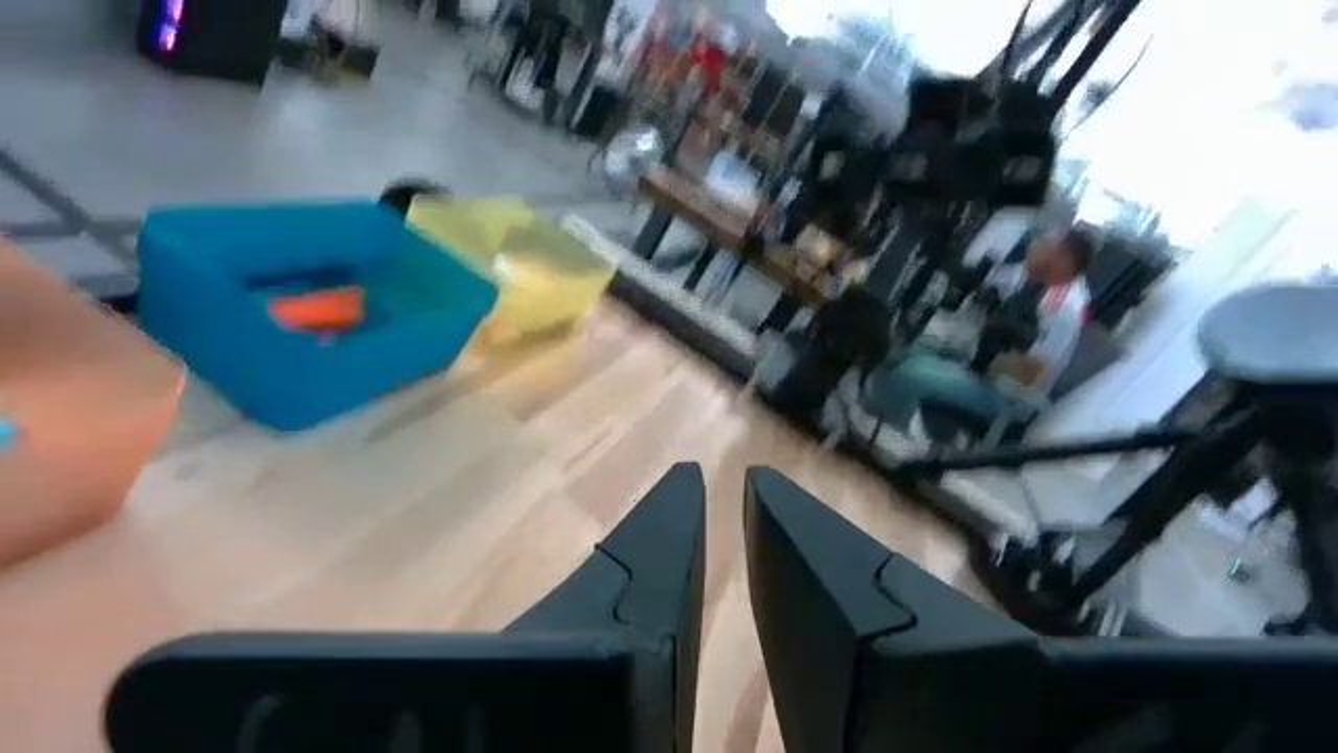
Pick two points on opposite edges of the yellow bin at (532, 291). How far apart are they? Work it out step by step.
Physical span: about 14.8 cm
Edge pixels: (484, 201), (563, 327)
Span in the image = sqrt((563 - 484)^2 + (327 - 201)^2) = 149 px
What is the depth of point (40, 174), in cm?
184.8
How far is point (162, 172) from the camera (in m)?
2.176
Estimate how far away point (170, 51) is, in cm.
292.5
